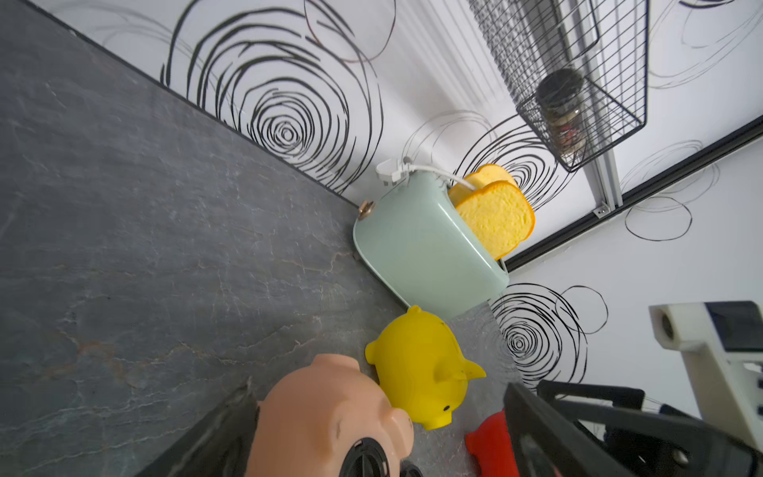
Question: If the dark-lidded jar and the yellow piggy bank swapped places, which way would the yellow piggy bank have to move across the image, right or left?
A) right
B) left
Answer: A) right

Question: If I'm looking into the lens and want the dark-lidded jar moved next to the yellow piggy bank, do I move it to my right or left?
A) left
B) right
Answer: B) right

Question: For a loop over y counting down from height-1 in top-left-origin pixel coordinates, which is reached first, the dark-lidded jar or the yellow piggy bank?
A) the dark-lidded jar
B) the yellow piggy bank
Answer: B) the yellow piggy bank

Question: Zoomed in at the top of this image and scrolling down, which of the yellow piggy bank or the dark-lidded jar comes into view first?
A) the yellow piggy bank
B) the dark-lidded jar
Answer: B) the dark-lidded jar

